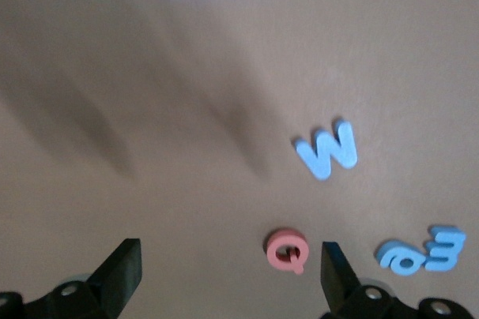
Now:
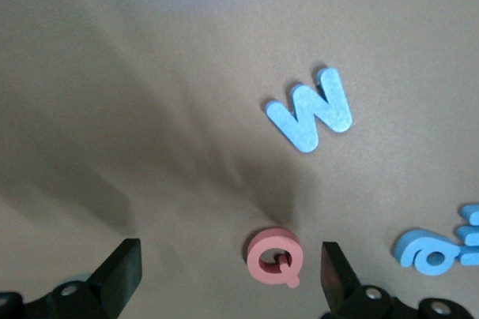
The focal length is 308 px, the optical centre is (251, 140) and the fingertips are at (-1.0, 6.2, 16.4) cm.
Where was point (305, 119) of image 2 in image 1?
[323, 156]
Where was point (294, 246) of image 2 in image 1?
[302, 244]
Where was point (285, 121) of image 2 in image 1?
[309, 157]
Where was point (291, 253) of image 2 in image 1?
[299, 248]
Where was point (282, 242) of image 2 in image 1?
[294, 240]
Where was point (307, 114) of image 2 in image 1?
[324, 153]
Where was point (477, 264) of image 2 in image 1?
[437, 270]
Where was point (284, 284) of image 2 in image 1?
[292, 271]
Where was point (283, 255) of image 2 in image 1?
[293, 249]
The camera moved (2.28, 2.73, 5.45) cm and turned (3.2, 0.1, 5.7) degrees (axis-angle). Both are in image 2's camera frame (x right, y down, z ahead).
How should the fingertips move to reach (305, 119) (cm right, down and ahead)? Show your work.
In image 1: (323, 156)
Lens distortion: small
Without the rotation = (323, 156) rotated by (-3.2, -0.1, -5.7) degrees = (325, 166)
Shift in y = 166 - 119 = 47 px
Pixels from centre = 166 - 140 = 26 px
Depth = (focal length * move down - pixels from centre * move ahead) / shift = (308 * 2.73 - 26 * 5.45) / 47 = (840.84 - 141.7) / 47 = 699.14 / 47 = 14.9 cm
Right of the camera = (x - centre x) * depth / focal length = (305 - 251) * 14.9 / 308 = 2.6 cm
Down from the camera = (y - centre y) * depth / focal length = (119 - 140) * 14.9 / 308 = -1.0 cm
Offset = (right, down, depth) - fingertips = (2.6, -1.0, 14.9) - (-1.0, 6.2, 16.4) = (3.6, -7.2, -1.5) cm
Is that point where the fingertips would close? no
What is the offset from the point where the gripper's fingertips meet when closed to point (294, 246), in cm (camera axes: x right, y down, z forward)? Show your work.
In image 1: (302, 244)
Lens distortion: small
Without the rotation = (302, 244) rotated by (-3.2, -0.1, -5.7) degrees = (314, 258)
Shift in x = 314 - 294 = 20 px
Pixels from centre = 314 - 251 = 63 px
Depth = (focal length * move right - pixels from centre * move ahead) / shift = (308 * 2.28 - 63 * 5.45) / 20 = (702.24 - 343.35) / 20 = 358.89 / 20 = 17.9 cm
Right of the camera = (x - centre x) * depth / focal length = (294 - 251) * 17.9 / 308 = 2.5 cm
Down from the camera = (y - centre y) * depth / focal length = (246 - 140) * 17.9 / 308 = 6.2 cm
Offset = (right, down, depth) - fingertips = (2.5, 6.2, 17.9) - (-1.0, 6.2, 16.4) = (3.5, 0.0, 1.5) cm
Is that point where the fingertips would close? maybe
